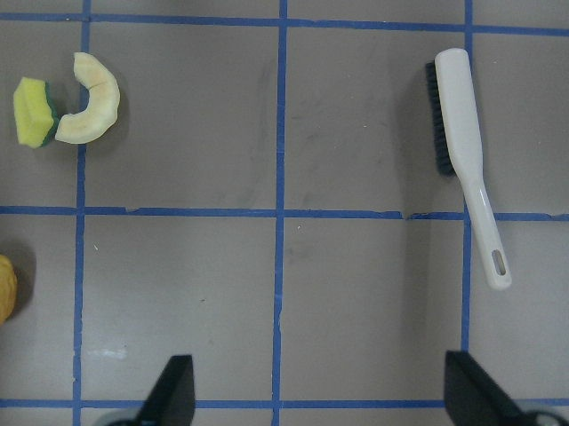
- In the end effector's frame, what displacement reaches the white hand brush?
- right by 0.19 metres, up by 0.10 metres, forward by 0.31 metres
- State the lateral offset of the pale crescent slice with respect to the gripper tips.
- left by 0.23 metres
- Going 0.6 metres along the direction the fingers point: short of the pale crescent slice still?
- no
